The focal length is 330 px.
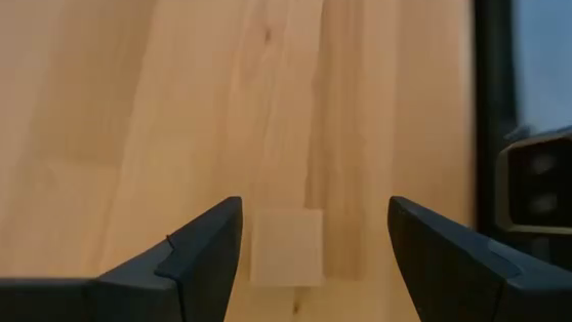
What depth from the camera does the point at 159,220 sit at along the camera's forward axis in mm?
176

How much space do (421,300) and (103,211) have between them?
0.523ft

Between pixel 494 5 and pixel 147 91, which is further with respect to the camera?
pixel 494 5

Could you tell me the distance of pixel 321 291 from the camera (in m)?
0.185

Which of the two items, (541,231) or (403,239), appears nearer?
(403,239)

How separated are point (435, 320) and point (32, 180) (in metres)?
0.193

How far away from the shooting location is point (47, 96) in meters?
0.178

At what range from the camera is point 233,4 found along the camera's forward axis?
208mm

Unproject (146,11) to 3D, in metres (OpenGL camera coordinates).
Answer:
(-0.085, 0.090, -0.196)

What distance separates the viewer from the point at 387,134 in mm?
213

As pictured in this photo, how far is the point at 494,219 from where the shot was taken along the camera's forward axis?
209 millimetres

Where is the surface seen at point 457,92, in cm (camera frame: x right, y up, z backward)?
(11.9, 4.7, -23.0)

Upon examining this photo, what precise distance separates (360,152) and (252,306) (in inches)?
4.27

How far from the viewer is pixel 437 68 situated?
230mm

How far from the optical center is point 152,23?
196mm

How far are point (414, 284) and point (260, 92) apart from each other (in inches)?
5.75

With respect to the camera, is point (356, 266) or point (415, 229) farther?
point (356, 266)
